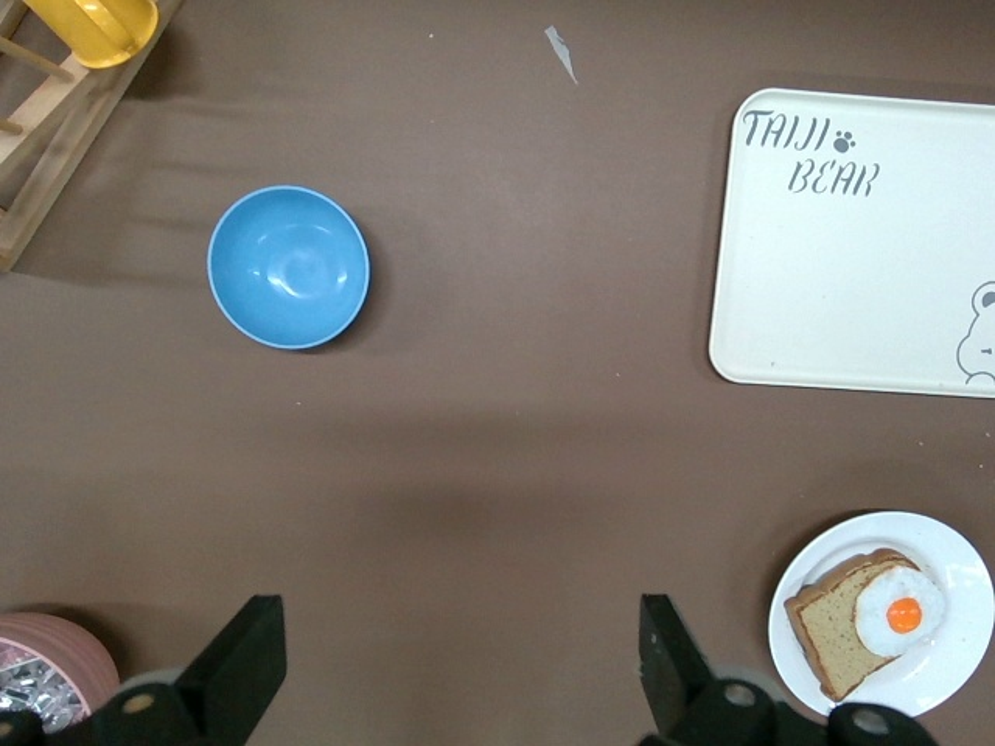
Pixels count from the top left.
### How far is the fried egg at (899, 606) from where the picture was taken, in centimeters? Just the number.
57.3

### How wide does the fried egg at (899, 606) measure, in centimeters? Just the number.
8.9

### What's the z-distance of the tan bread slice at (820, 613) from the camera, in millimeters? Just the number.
574

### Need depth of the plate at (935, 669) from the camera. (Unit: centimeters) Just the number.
60.3

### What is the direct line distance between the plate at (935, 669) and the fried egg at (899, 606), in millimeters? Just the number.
96

